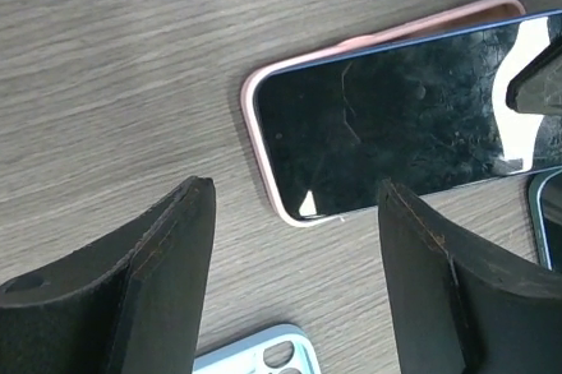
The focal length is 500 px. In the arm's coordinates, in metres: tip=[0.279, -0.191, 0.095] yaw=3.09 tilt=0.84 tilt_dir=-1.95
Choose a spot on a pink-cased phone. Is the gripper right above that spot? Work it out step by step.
Pink-cased phone: at (497, 8)
Going straight down, the gripper lands at: (235, 153)
Error right in the picture ≈ 0.135 m
Error up in the picture ≈ 0.069 m
Picture right, in the arm's axes = (cos(yaw), sin(yaw)) = (cos(3.09), sin(3.09)) = (-0.999, 0.052)
Picture up, in the arm's axes = (-sin(yaw), cos(yaw)) = (-0.052, -0.999)
Move = error right × picture right + error up × picture up = 0.135 × (-0.999, 0.052) + 0.069 × (-0.052, -0.999) = (-0.138, -0.062) m
New position = tip + move = (0.279, -0.191) + (-0.138, -0.062) = (0.141, -0.253) m
Length of the move = √((-0.138)² + (-0.062)²) = 0.151 m
Lined up (within 0.02 m)? 0.151 ≥ 0.02, so no
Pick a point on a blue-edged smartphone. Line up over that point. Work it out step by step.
Blue-edged smartphone: at (414, 114)
Going straight down, the gripper lands at: (235, 153)
Error right in the picture ≈ 0.081 m
Error up in the picture ≈ 0.016 m
Picture right, in the arm's axes = (cos(yaw), sin(yaw)) = (cos(3.09), sin(3.09)) = (-0.999, 0.052)
Picture up, in the arm's axes = (-sin(yaw), cos(yaw)) = (-0.052, -0.999)
Move = error right × picture right + error up × picture up = 0.081 × (-0.999, 0.052) + 0.016 × (-0.052, -0.999) = (-0.082, -0.012) m
New position = tip + move = (0.279, -0.191) + (-0.082, -0.012) = (0.197, -0.203) m
Length of the move = √((-0.082)² + (-0.012)²) = 0.083 m
Lined up to begin with (within 0.02 m)? 0.083 ≥ 0.02, so no
